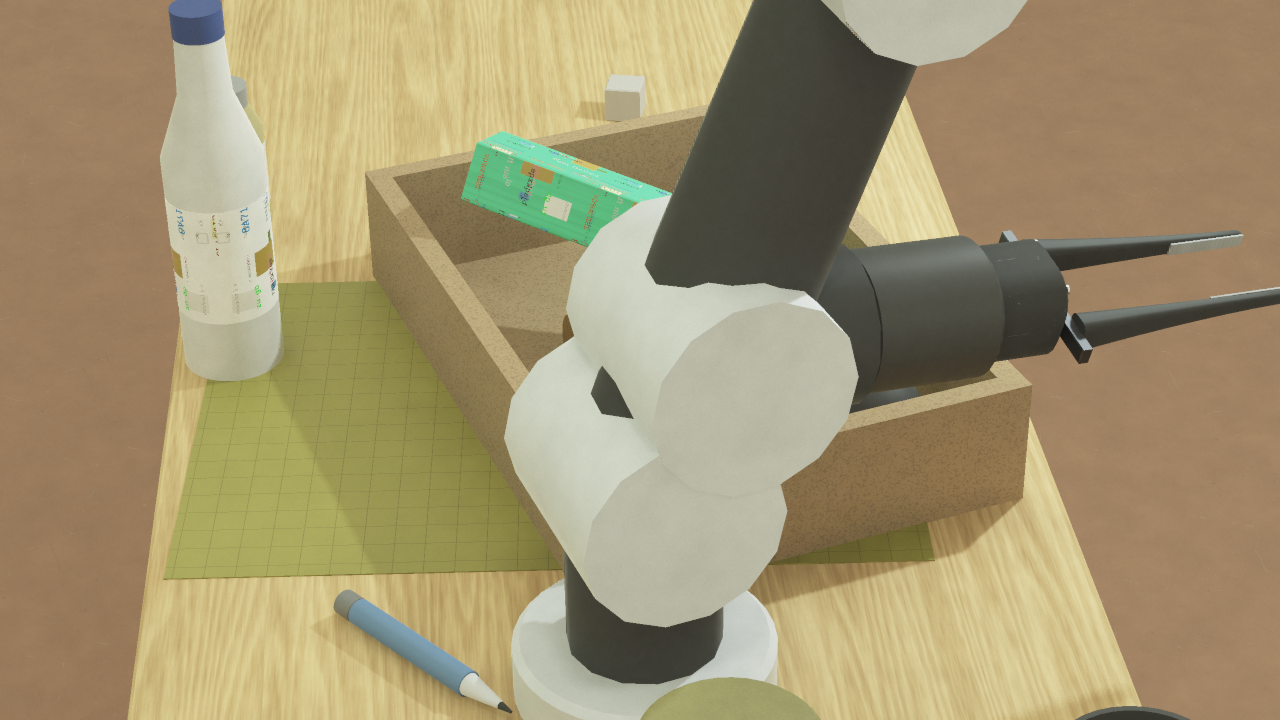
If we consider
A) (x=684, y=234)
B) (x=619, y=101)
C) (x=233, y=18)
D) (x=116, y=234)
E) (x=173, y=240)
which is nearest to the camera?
(x=684, y=234)

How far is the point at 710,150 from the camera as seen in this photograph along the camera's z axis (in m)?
1.126

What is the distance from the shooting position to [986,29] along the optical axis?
1.088 meters

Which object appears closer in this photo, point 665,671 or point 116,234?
point 665,671

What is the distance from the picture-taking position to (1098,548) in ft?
8.453

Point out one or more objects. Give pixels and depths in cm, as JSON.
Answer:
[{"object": "marker", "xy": [415, 648], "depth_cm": 129.0}, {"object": "cube", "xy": [624, 97], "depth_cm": 180.1}]

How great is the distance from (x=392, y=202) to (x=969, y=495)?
1.334 ft

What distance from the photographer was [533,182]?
1509 millimetres

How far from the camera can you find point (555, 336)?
1.562 m

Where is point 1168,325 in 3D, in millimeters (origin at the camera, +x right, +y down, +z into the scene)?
(260, -17, 1252)

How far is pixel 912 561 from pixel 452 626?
0.250m

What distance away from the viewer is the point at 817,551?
1376mm

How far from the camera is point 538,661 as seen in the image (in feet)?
4.086

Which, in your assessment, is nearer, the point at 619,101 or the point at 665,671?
the point at 665,671

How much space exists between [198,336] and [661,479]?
46.5 centimetres

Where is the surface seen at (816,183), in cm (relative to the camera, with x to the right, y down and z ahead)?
(7.7, -7.7, 111.5)

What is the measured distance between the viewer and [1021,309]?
3.979 ft
